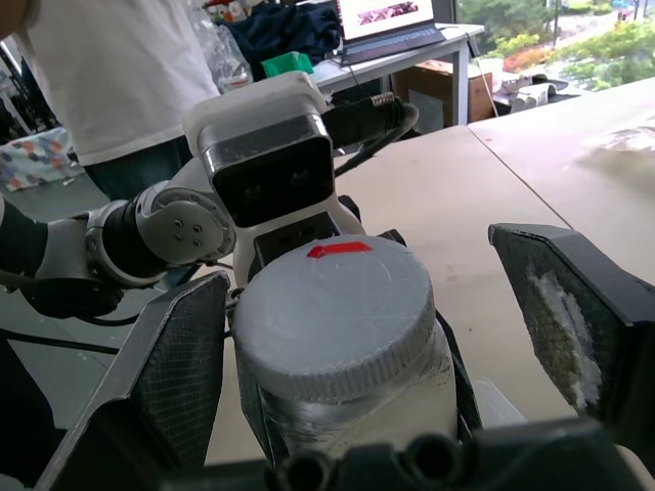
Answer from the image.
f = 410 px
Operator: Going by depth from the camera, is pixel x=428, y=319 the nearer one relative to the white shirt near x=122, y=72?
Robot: Yes
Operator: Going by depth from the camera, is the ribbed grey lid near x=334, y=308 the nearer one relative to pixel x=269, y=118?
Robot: Yes
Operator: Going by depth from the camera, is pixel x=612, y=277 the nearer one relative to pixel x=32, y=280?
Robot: Yes
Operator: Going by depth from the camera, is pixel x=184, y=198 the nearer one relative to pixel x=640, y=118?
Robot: Yes
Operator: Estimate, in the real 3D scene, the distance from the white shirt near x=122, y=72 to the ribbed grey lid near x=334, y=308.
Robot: ~1073 mm
